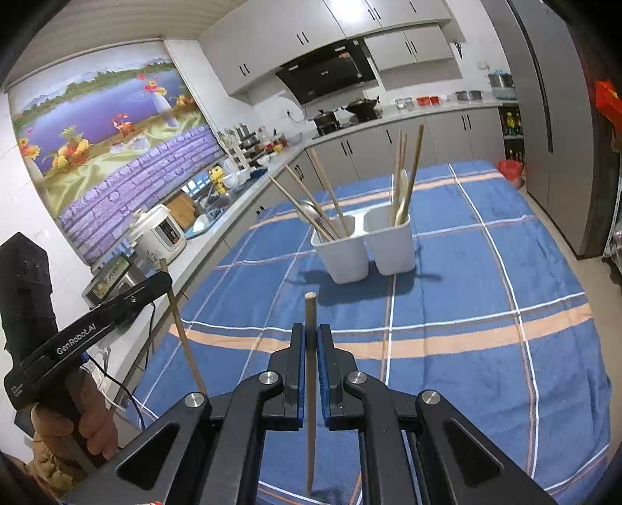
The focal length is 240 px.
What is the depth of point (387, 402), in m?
0.066
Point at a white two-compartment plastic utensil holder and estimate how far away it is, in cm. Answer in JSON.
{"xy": [344, 256], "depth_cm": 36.2}
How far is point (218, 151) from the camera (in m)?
1.850
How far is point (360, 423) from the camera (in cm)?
6.6
